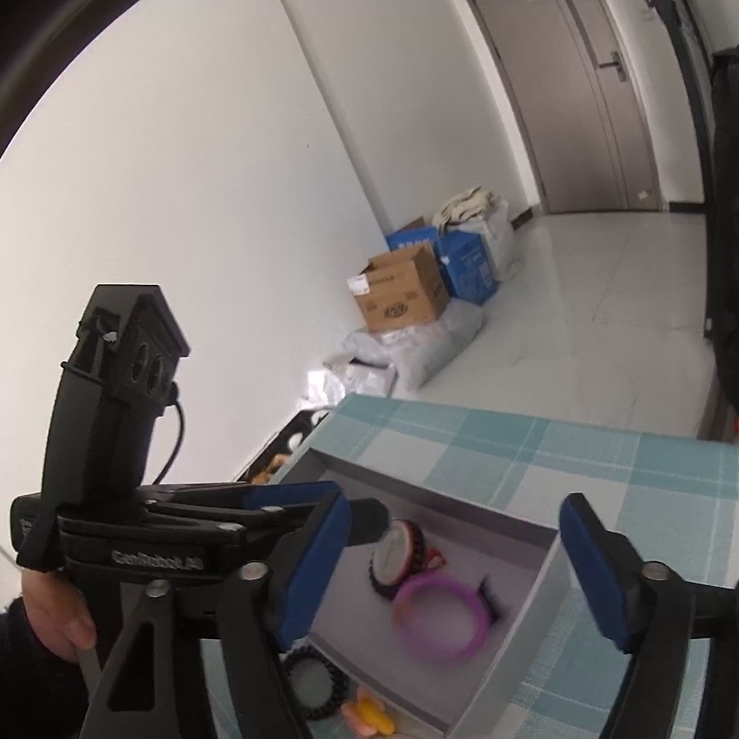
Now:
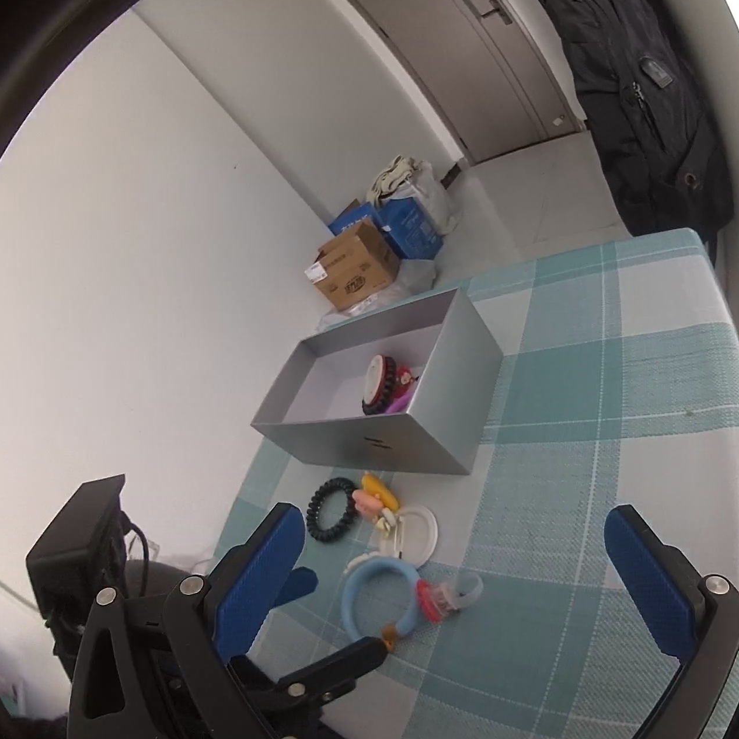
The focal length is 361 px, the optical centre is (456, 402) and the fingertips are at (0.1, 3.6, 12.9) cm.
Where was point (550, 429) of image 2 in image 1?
[600, 716]
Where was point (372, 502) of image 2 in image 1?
[364, 730]
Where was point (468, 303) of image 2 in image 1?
[561, 555]
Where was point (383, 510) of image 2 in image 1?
out of view
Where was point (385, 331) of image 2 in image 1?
[423, 499]
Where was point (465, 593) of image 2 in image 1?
out of view
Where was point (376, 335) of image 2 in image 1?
[409, 496]
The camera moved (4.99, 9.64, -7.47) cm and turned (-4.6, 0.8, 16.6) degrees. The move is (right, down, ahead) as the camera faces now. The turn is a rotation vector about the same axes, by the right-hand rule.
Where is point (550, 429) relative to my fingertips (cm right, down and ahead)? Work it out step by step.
Match in image 1: (600, 716)
Lens distortion: too large to triangulate
Depth ≈ 19.4 cm
Right of the camera ≈ 5.2 cm
Down from the camera ≈ 1.5 cm
Offset = (right, down, depth) - fingertips = (5.2, 1.5, 19.4) - (0.1, 3.6, 12.9) = (5.1, -2.1, 6.5) cm
Would closing now pinch that exact spot? no
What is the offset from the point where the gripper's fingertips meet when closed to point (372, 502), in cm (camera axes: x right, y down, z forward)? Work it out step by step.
Match in image 1: (364, 730)
Lens distortion: too large to triangulate
Depth ≈ 20.3 cm
Right of the camera ≈ -5.0 cm
Down from the camera ≈ 5.9 cm
Offset = (right, down, depth) - fingertips = (-5.0, 5.9, 20.3) - (0.1, 3.6, 12.9) = (-5.1, 2.3, 7.4) cm
Would closing now pinch that exact spot? no
